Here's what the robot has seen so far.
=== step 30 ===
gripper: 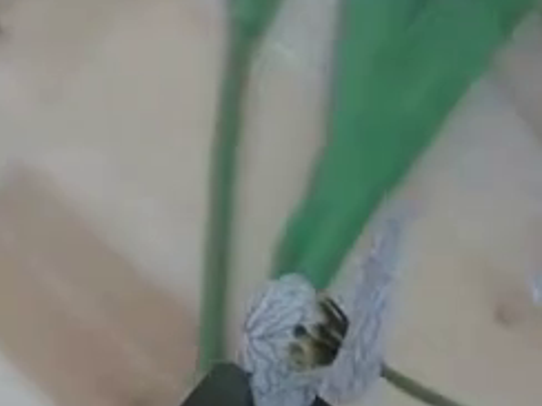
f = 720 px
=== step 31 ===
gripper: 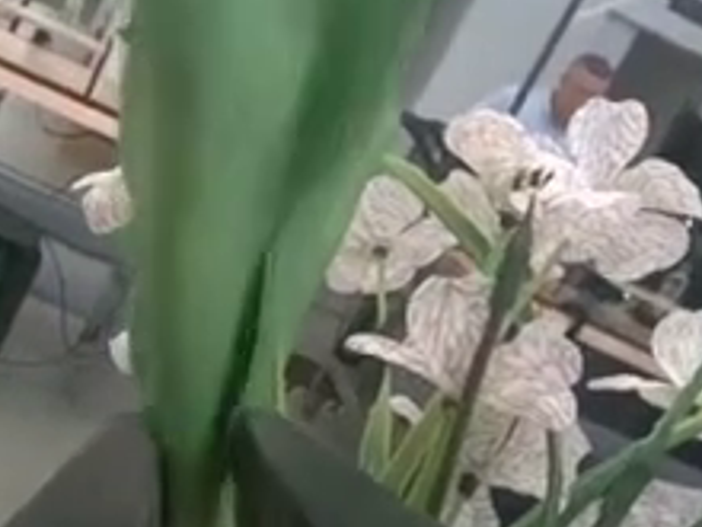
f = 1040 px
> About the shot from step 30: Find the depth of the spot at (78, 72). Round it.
Estimated at 16cm.
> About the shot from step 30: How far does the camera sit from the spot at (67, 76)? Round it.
The camera is 16cm from the spot at (67, 76).
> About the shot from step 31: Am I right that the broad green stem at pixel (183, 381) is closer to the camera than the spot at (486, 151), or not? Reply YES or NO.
YES
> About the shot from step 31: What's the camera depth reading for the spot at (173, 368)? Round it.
The depth is 10cm.
